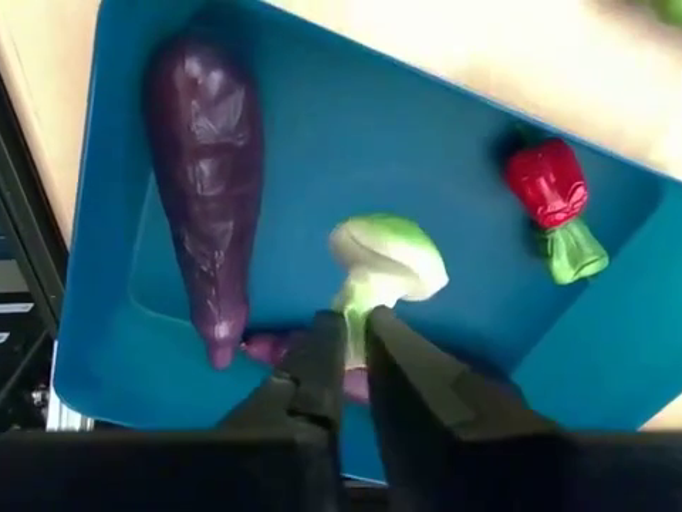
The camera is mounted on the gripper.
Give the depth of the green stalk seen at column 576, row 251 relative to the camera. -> 21.4cm
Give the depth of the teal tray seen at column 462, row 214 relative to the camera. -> 23.0cm
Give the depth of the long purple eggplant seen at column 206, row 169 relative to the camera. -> 16.9cm
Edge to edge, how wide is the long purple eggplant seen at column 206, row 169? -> 4.0cm
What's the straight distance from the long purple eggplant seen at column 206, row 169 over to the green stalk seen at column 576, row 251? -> 17.1cm
